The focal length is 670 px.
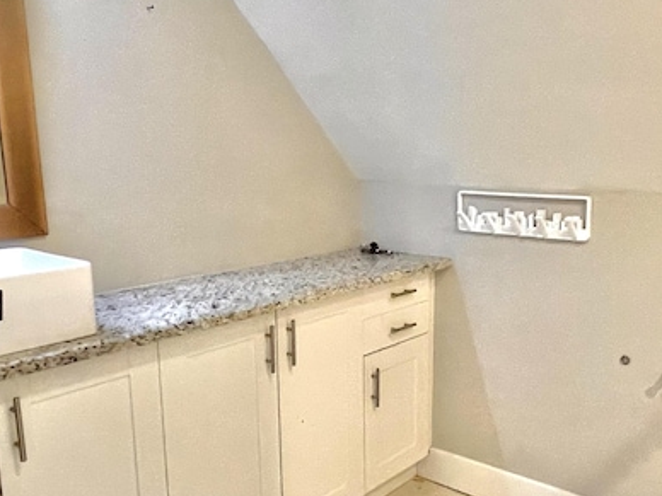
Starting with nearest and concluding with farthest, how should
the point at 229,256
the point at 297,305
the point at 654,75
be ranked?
the point at 654,75
the point at 297,305
the point at 229,256

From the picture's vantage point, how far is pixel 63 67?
191cm

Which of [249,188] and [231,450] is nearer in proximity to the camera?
[231,450]

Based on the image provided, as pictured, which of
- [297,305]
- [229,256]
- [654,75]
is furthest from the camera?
[229,256]

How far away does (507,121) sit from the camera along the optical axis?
2038 mm

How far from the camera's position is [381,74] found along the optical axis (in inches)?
84.5

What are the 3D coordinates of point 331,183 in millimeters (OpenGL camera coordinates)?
(8, 251, -2652)

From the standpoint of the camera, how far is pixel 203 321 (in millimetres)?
1724

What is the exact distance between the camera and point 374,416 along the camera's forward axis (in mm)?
2327

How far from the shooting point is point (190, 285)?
2145 mm

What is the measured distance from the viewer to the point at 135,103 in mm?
2051

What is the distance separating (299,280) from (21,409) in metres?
0.92

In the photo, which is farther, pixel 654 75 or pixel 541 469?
pixel 541 469

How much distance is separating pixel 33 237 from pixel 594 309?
5.49 ft

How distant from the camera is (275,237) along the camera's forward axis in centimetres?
247

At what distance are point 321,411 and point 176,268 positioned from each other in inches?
25.5

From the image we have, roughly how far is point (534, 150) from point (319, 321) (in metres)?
0.86

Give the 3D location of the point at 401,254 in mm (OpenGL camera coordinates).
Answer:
(278, -28, -2600)

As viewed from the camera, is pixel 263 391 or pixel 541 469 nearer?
pixel 263 391

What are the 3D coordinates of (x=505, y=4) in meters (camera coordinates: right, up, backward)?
(0.45, 0.62, -1.71)

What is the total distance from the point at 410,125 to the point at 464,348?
0.85 metres

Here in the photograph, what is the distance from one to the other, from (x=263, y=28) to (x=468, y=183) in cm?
86

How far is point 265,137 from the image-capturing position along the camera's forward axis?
7.88 feet
